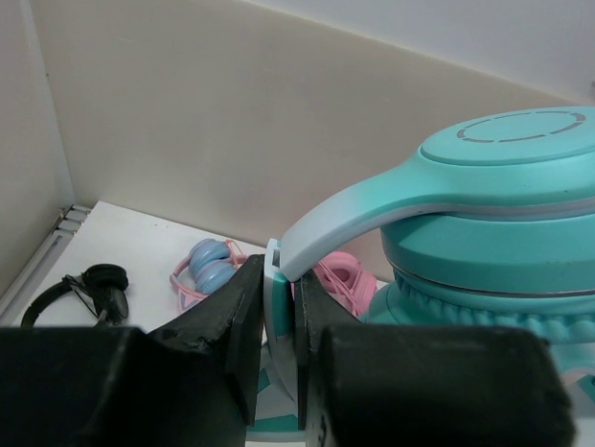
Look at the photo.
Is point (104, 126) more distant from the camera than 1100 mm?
no
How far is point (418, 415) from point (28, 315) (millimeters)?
about 718 mm
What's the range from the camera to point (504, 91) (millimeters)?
about 566 mm
